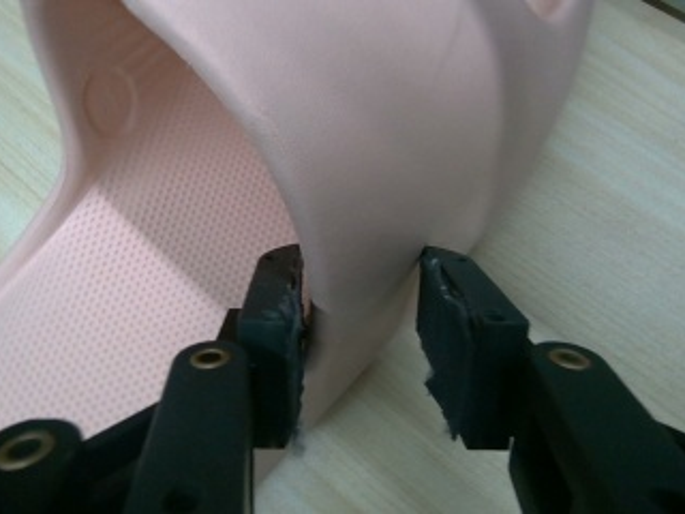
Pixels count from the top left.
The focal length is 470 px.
- more distant: the slipper at (221, 215) or the spot at pixel (292, 112): The slipper at (221, 215).
- the spot at pixel (574, 260) distance from lens: 14cm.
- distance camera to the spot at pixel (217, 193): 15cm.
- the spot at pixel (641, 378) depth from viewpoint: 13cm.
- d_depth(the spot at pixel (88, 397), the spot at pixel (247, 84)): 7cm.
